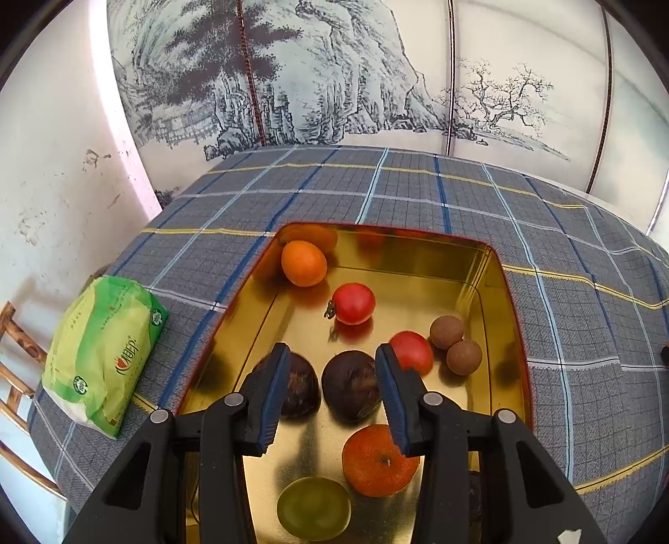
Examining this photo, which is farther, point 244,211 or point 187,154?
point 187,154

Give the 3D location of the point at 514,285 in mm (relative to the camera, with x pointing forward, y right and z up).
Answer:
(207, 179, -1)

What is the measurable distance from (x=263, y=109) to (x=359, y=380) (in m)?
0.677

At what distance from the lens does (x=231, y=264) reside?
0.840 ft

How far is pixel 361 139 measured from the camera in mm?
583

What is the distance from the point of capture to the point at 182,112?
20.90 inches

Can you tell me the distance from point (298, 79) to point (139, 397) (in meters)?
0.675

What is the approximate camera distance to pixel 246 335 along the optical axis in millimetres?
172

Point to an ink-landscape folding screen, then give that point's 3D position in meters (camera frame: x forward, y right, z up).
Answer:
(314, 84), at (0.483, -0.045, 0.481)

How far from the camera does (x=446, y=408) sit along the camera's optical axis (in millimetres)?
67

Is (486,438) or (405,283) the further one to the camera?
(405,283)

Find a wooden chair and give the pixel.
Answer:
(17, 377)

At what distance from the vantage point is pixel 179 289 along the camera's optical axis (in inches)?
9.29

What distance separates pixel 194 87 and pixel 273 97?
24.4 cm

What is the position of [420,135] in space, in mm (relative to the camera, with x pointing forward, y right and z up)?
(548, 223, 376)

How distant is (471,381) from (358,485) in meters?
0.104

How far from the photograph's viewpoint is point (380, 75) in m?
0.449

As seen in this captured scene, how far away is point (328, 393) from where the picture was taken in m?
0.137

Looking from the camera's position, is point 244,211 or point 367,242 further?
point 244,211
